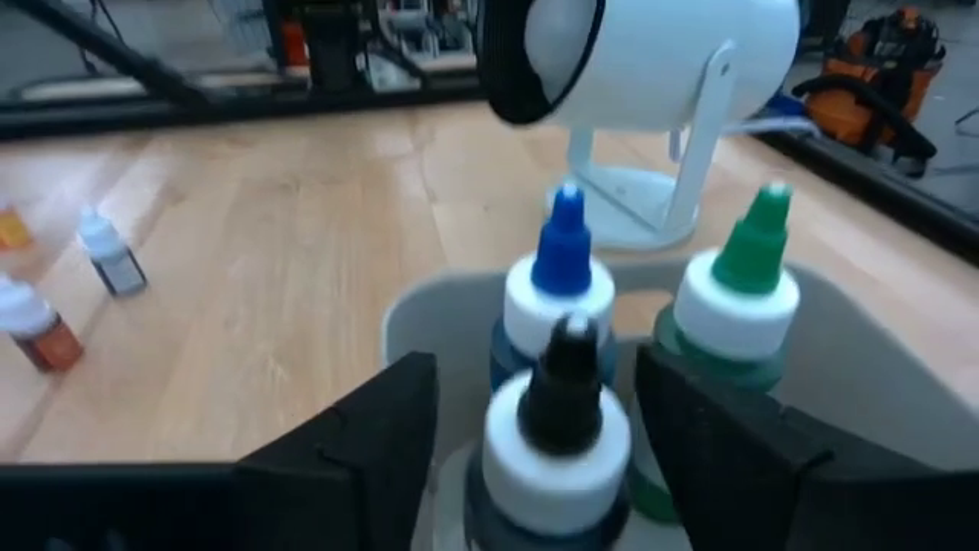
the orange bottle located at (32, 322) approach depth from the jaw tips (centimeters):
10.2
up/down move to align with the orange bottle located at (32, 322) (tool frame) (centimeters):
down: 4.0
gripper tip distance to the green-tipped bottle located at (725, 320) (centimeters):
4.8
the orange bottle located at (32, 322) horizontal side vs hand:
left
